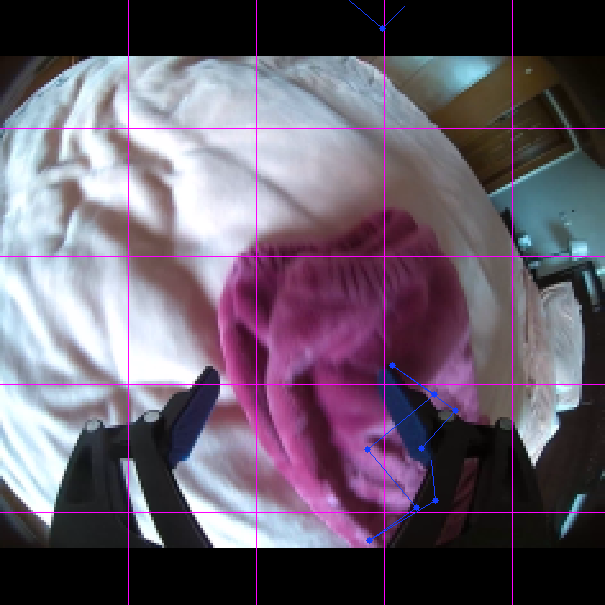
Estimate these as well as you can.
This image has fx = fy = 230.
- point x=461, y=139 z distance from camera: 4.5 feet
